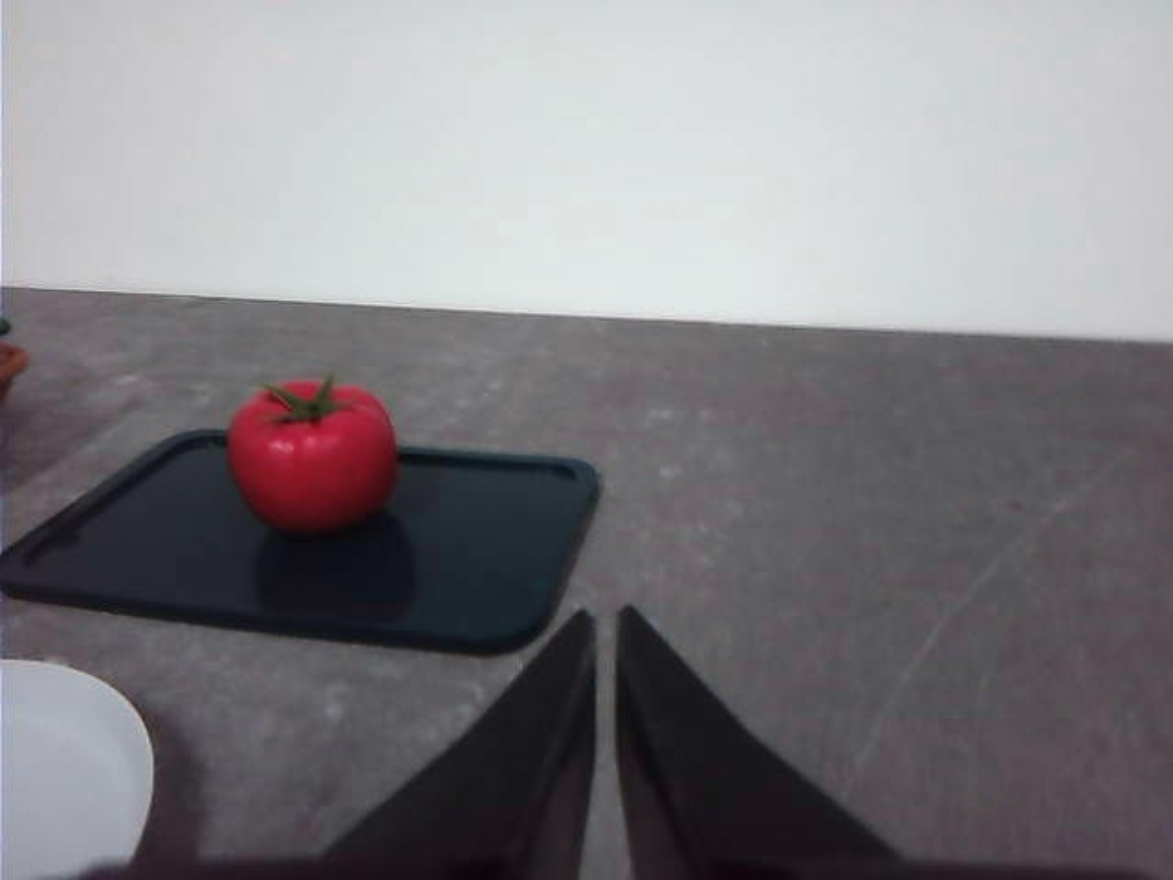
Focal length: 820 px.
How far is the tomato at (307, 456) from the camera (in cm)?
37.0
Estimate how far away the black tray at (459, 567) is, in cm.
42.2
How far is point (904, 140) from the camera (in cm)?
63.1
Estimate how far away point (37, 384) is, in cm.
60.1
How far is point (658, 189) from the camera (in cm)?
67.8
